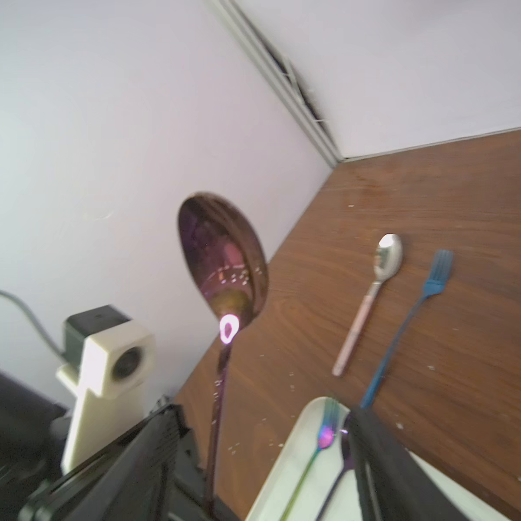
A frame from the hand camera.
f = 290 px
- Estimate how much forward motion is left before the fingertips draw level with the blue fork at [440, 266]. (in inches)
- 10.2 inches.
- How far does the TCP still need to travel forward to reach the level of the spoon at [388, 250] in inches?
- 12.2 inches.
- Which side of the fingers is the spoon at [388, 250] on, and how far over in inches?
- Right: 7.5 inches.
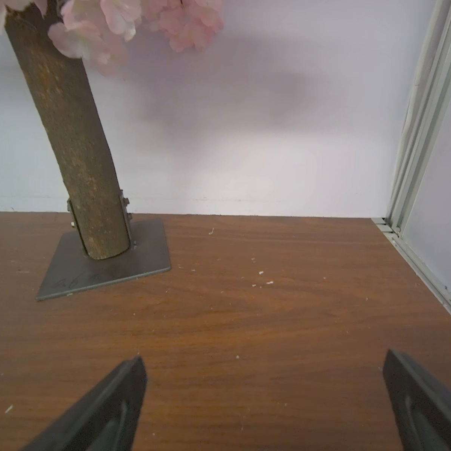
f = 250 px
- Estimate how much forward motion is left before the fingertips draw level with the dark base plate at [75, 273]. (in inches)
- 7.9 inches.
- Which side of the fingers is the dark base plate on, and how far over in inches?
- Left: 9.0 inches.
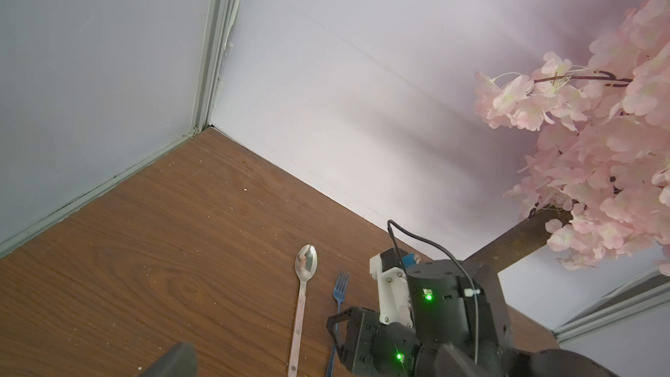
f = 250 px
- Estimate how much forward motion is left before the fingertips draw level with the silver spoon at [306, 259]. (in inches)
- 12.2 inches.
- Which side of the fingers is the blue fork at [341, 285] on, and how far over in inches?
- Right: 2.2 inches.
